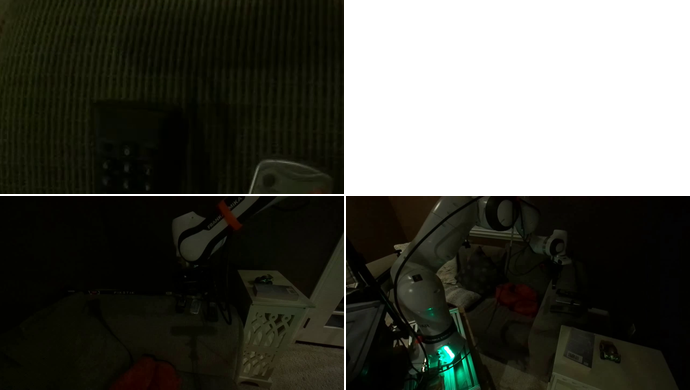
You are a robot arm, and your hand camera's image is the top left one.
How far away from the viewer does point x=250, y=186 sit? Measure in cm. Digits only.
25.9
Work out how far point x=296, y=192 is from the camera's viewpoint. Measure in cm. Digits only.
25.3
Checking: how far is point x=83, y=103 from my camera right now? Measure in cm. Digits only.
31.6
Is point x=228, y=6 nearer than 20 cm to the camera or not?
Nope.
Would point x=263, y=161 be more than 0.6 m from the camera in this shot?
Nope.
